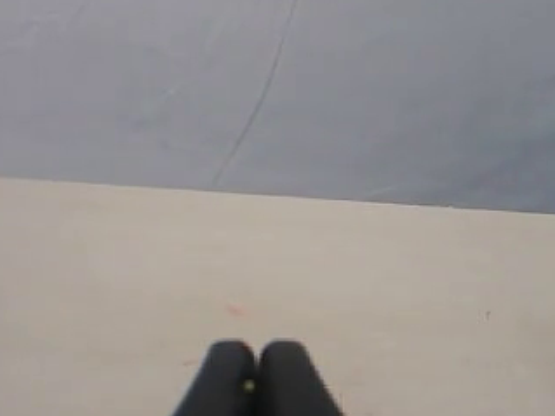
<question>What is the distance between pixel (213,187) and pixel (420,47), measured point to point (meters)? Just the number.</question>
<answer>0.235</answer>
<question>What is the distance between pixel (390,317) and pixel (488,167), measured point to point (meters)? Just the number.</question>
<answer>0.339</answer>
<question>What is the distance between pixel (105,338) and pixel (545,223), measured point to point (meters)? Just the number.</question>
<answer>0.362</answer>
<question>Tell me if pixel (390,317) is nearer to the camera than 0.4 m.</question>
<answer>No</answer>
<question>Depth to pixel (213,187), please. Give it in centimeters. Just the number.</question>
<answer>82.8</answer>
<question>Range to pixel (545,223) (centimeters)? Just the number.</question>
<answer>67.8</answer>
